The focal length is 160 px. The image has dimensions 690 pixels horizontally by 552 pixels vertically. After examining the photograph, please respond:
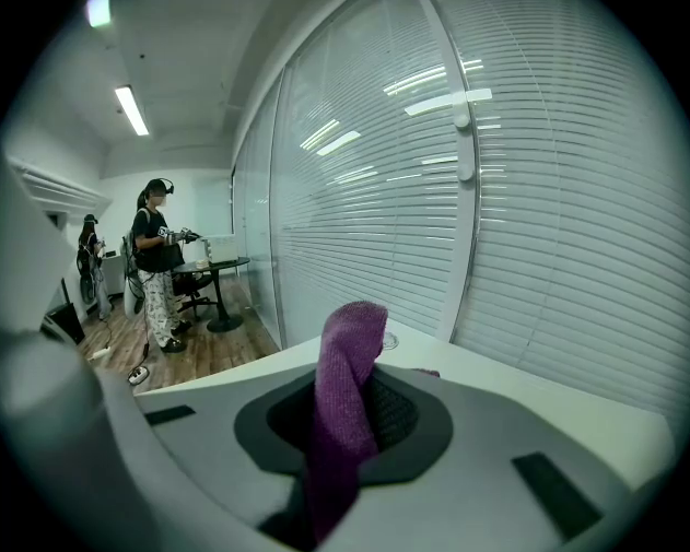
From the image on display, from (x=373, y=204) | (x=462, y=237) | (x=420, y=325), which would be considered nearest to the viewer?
(x=462, y=237)

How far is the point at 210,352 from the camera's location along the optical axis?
3.942ft

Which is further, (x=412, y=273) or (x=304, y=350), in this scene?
(x=412, y=273)

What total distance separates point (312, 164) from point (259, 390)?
0.771m

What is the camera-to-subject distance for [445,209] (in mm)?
290

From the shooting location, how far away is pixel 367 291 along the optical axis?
1.582 feet

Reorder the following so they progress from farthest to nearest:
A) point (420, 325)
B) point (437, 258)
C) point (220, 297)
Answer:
point (220, 297)
point (420, 325)
point (437, 258)

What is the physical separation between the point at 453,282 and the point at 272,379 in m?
0.323

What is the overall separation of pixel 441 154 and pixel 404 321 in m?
0.392

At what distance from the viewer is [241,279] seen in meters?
2.783

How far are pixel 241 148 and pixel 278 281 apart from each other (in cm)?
254.3

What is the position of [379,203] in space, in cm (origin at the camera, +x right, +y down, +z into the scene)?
(9.1, -18.9, 40.9)

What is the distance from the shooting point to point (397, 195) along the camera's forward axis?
368mm

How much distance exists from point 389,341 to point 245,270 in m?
2.424

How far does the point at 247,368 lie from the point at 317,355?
0.118 meters

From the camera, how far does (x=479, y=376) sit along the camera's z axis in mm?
204

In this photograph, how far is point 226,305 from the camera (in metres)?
2.120

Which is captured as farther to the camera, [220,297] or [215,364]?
[220,297]

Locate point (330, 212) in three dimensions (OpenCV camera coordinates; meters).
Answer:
(-0.050, -0.225, 0.566)

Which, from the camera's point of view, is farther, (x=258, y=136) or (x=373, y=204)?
(x=258, y=136)

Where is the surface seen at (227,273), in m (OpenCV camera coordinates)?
(-2.754, -0.059, 3.437)

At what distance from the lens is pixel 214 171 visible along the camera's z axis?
2.770m

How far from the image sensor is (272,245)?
42.12 inches
